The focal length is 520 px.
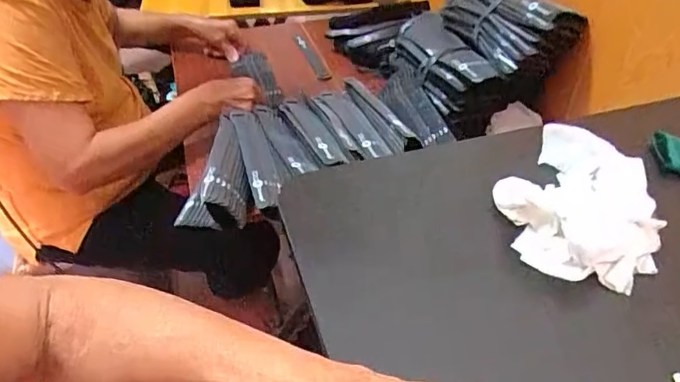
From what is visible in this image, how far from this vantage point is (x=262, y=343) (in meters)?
0.289

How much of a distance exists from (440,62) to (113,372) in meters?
0.654

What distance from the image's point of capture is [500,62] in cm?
72.6

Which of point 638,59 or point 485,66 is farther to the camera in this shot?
point 485,66

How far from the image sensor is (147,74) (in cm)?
173.5

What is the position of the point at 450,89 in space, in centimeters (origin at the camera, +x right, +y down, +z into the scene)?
(17.2, -15.8, 80.3)

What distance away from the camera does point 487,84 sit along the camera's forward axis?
0.760m

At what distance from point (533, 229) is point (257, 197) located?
0.398 m

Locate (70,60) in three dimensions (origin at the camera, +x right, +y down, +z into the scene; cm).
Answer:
(-36.5, -17.7, 69.4)

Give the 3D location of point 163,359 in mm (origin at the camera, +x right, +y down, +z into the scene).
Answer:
(-98, 94, 286)

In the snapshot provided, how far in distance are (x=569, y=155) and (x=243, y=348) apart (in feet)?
0.990

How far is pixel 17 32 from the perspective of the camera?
64.5 cm

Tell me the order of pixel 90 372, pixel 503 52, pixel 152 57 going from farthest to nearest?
pixel 152 57 > pixel 503 52 > pixel 90 372

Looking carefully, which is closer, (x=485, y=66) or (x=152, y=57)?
(x=485, y=66)

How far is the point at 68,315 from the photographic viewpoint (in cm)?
30.5

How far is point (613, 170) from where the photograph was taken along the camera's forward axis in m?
0.404

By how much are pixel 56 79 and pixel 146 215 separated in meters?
0.281

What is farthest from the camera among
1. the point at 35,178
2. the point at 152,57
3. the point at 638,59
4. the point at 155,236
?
the point at 152,57

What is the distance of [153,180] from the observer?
0.837 metres

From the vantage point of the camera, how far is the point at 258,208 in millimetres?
682

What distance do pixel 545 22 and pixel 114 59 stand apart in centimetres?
74.7

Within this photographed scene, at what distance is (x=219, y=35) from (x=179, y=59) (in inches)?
5.44
